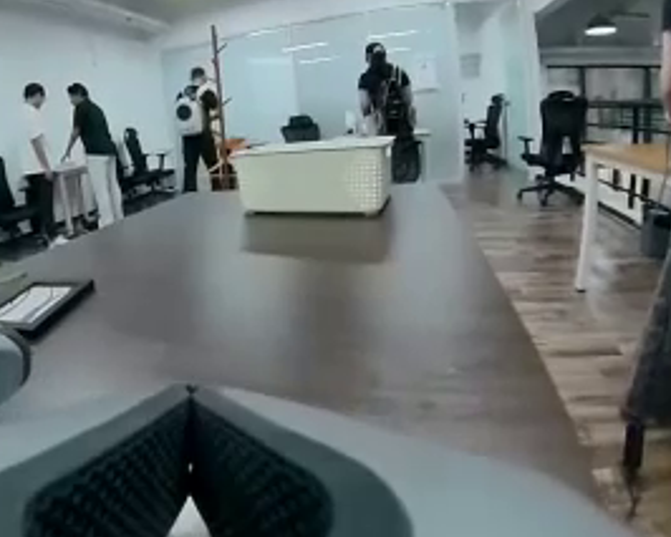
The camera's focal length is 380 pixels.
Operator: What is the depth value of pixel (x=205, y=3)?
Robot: In camera coordinates, pixel (x=205, y=3) has a depth of 452.4 centimeters.
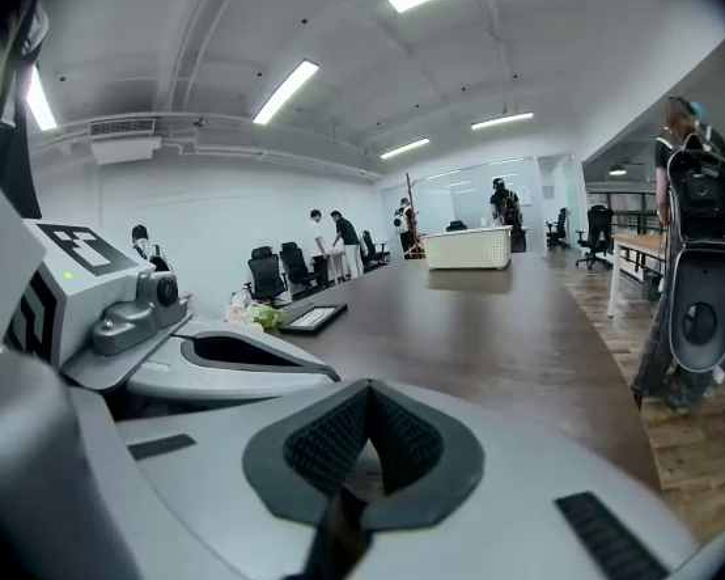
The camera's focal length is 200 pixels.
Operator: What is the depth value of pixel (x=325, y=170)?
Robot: In camera coordinates, pixel (x=325, y=170) has a depth of 436.6 centimeters.
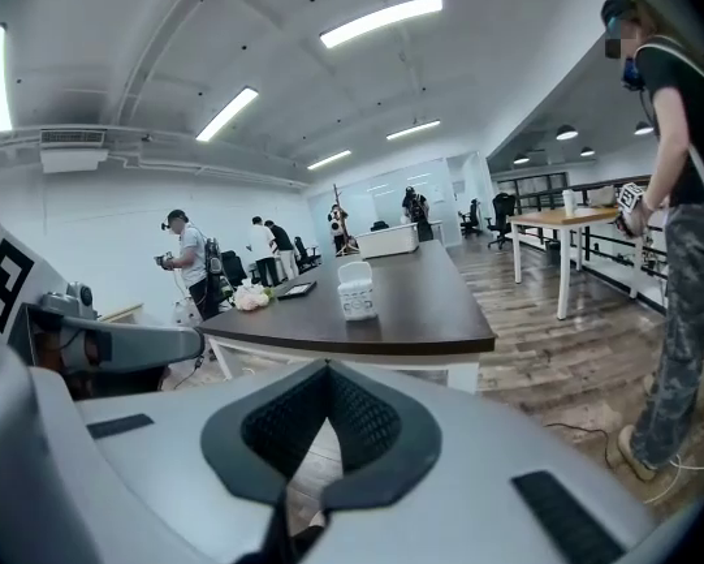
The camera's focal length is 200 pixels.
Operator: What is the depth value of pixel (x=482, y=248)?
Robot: In camera coordinates, pixel (x=482, y=248) has a depth of 399.6 centimeters.
